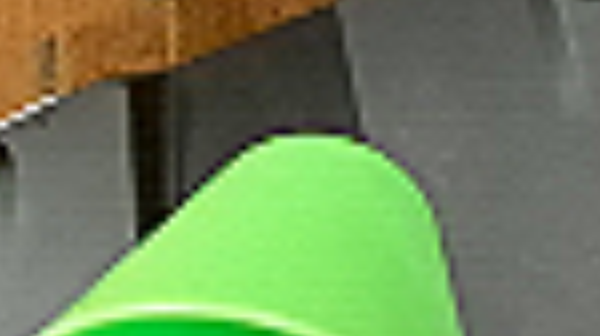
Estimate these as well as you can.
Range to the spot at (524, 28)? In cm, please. 42.6 cm
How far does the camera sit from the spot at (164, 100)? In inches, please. 24.2 in
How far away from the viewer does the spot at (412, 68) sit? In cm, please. 45.5 cm
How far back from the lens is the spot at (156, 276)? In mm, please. 131 mm
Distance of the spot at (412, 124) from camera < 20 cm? no
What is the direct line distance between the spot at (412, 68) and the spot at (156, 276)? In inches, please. 13.7 in
